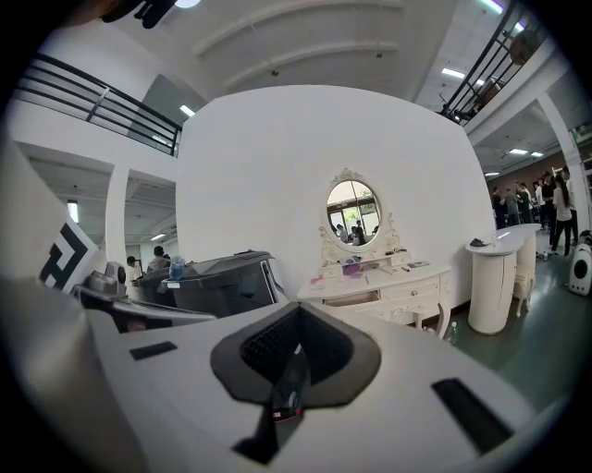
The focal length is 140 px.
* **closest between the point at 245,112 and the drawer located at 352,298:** The drawer located at 352,298
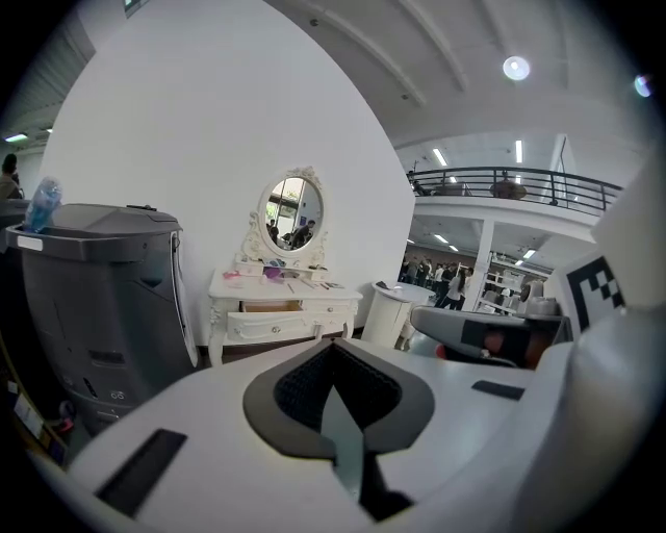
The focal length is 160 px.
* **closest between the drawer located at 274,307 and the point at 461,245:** The drawer located at 274,307
